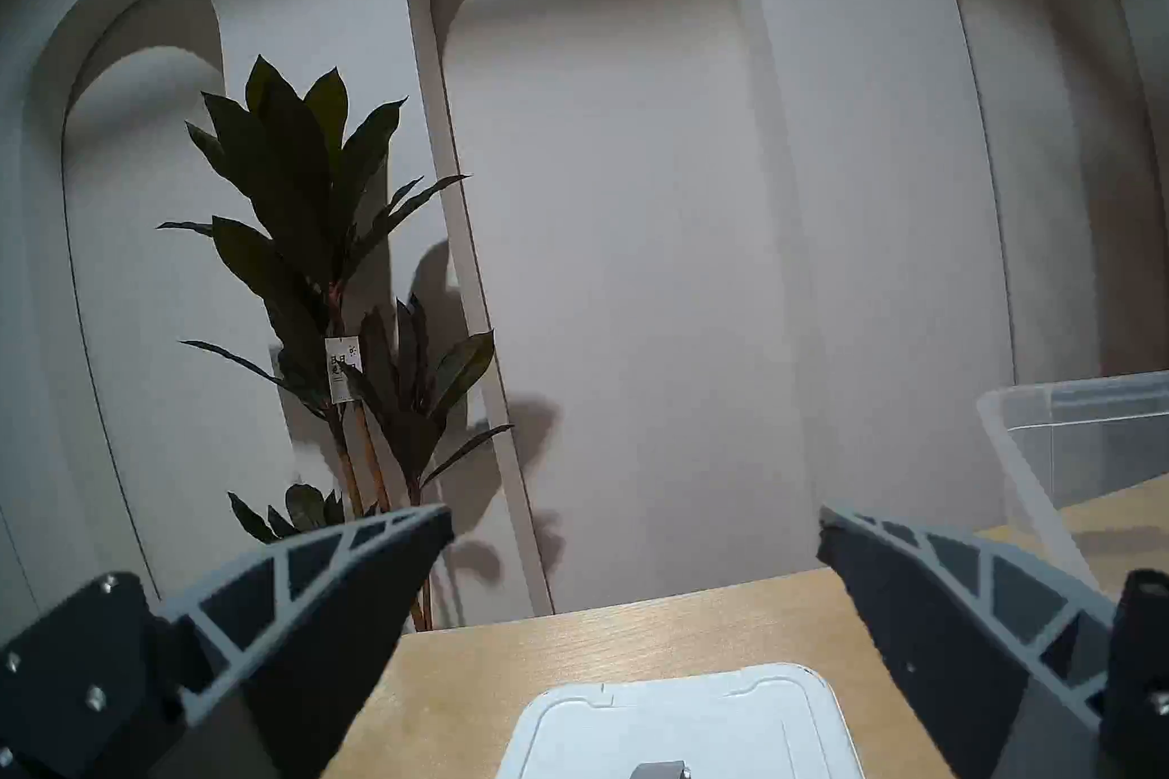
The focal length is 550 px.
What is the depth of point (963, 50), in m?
1.244
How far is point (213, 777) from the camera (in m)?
0.048
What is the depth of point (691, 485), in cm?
152.1
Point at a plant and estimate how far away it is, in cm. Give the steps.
Pixel: (310, 512)
Opposite edges: (238, 519), (343, 506)
Size in the image = sqrt((343 - 238)^2 + (519 - 506)^2) = 106 px
Actual size: about 20.9 cm
Distance from the camera = focal length * actual size / size in the image = 550 * 20.9 / 106 = 108.4 cm
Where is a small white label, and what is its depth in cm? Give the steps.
Pixel: (340, 348)
Opposite edges: (341, 337), (348, 401)
Size in the image = sqrt((348 - 341)^2 + (401 - 337)^2) = 64 px
Actual size: about 12.5 cm
Distance from the camera = focal length * actual size / size in the image = 550 * 12.5 / 64 = 107.4 cm
